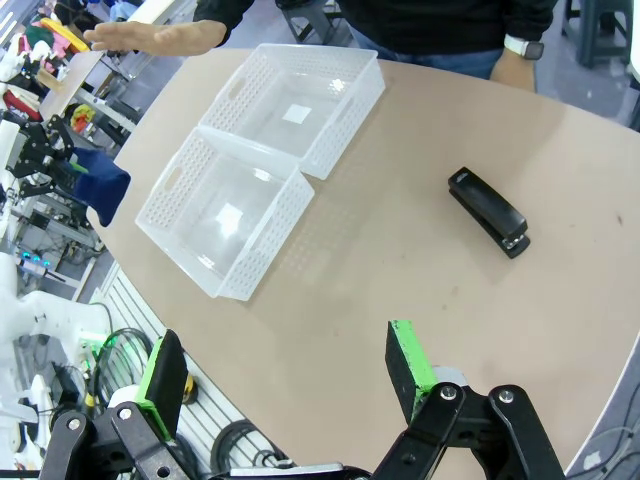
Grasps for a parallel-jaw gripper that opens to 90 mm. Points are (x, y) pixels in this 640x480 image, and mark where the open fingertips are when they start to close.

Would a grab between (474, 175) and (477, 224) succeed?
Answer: No

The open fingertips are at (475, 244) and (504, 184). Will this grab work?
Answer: Yes

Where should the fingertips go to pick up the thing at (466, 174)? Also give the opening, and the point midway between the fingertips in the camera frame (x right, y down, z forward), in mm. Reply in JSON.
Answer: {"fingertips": [[466, 233], [509, 189]], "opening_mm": 75, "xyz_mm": [192, -41, 383]}

